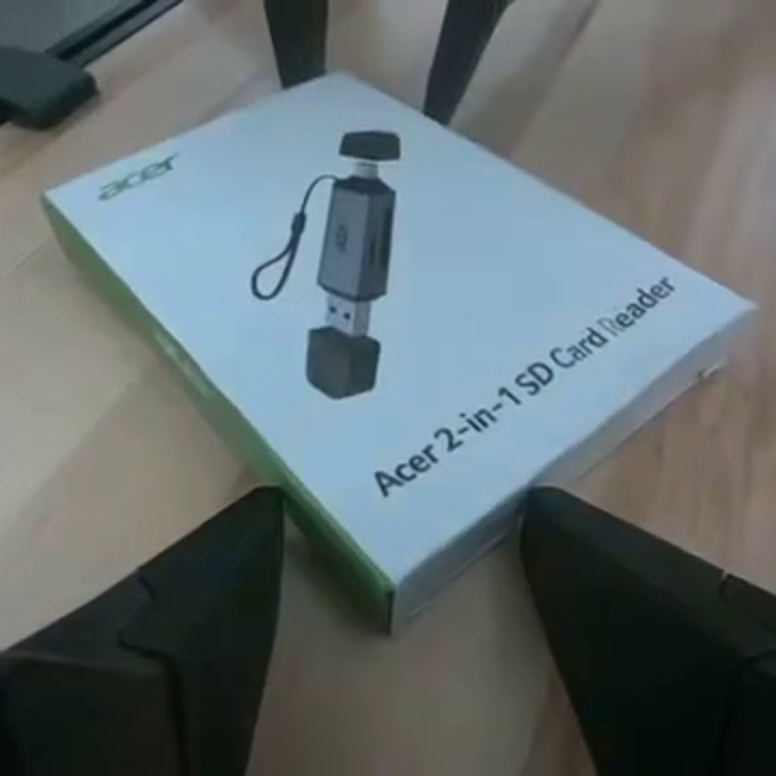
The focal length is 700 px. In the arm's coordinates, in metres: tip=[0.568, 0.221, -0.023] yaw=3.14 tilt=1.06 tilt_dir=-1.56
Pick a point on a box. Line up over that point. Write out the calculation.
Box: at (427, 335)
Where the gripper would land: (408, 509)
Offset right in the image ≈ 0.005 m
Offset up in the image ≈ 0.030 m
Image right, in the arm's axes = (cos(yaw), sin(yaw)) = (cos(3.14), sin(3.14)) = (-1.000, 0.002)
Image up, in the arm's axes = (-sin(yaw), cos(yaw)) = (-0.002, -1.000)
Move = offset right × image right + offset up × image up = 0.005 × (-1.000, 0.002) + 0.030 × (-0.002, -1.000) = (-0.005, -0.030) m
Target = tip + move = (0.568, 0.221) + (-0.005, -0.030) = (0.563, 0.191) m
Distance to move = √((-0.005)² + (-0.030)²) = 0.030 m
Lined up already (within 0.02 m)? 0.030 ≥ 0.02, so no
